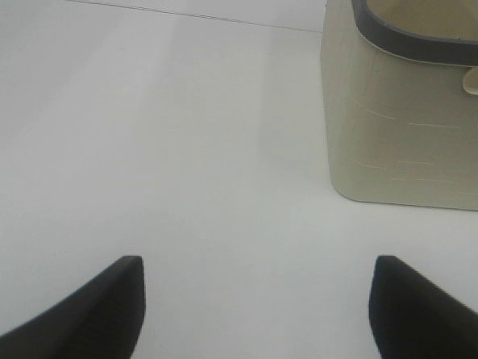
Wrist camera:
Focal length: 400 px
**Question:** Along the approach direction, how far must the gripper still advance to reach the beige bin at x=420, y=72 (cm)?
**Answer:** Still 21.4 cm.

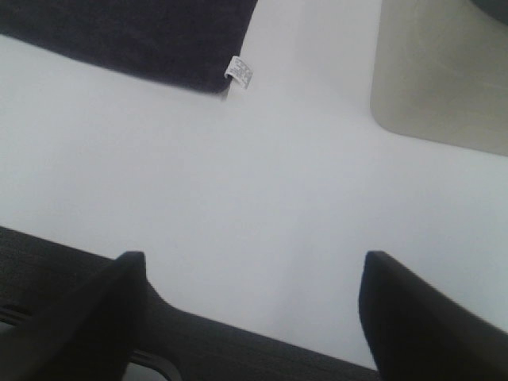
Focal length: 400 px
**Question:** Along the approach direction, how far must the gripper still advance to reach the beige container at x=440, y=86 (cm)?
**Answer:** Still 21.4 cm.

